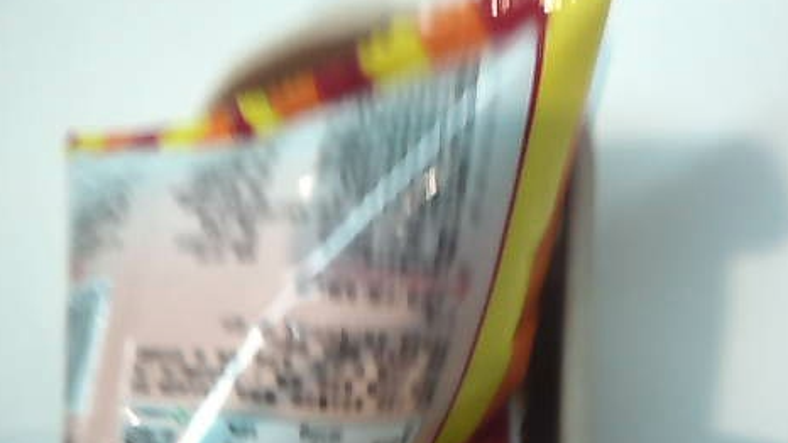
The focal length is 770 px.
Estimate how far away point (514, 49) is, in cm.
12.6
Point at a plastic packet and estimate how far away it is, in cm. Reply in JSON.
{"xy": [310, 261], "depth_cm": 12.5}
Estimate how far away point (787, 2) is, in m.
0.166
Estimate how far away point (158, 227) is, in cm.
14.1
